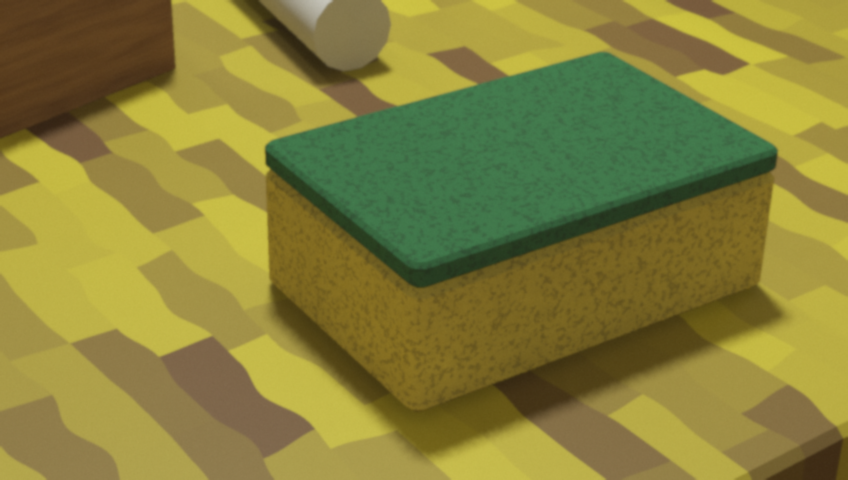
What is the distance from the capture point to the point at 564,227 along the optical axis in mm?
347

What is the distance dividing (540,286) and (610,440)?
0.035m

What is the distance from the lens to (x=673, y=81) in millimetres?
493

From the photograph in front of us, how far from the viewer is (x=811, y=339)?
0.376 m

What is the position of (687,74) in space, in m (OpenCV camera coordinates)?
(0.078, -0.049, 0.498)

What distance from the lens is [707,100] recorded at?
482mm

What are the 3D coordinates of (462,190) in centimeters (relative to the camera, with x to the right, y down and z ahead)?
(0.8, -1.0, 35.6)

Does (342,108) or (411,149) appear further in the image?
(342,108)

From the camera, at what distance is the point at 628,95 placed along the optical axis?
15.67 inches

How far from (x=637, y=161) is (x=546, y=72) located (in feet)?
0.161

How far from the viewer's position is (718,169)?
367 mm

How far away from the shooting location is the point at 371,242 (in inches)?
13.45

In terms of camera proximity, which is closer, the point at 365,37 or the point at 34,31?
the point at 34,31

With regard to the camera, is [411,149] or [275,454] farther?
[411,149]

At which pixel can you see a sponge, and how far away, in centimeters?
[514,222], 34.5 centimeters

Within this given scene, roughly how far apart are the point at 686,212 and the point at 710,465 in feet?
0.195

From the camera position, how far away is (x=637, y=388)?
35.9cm

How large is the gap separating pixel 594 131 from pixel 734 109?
0.109m
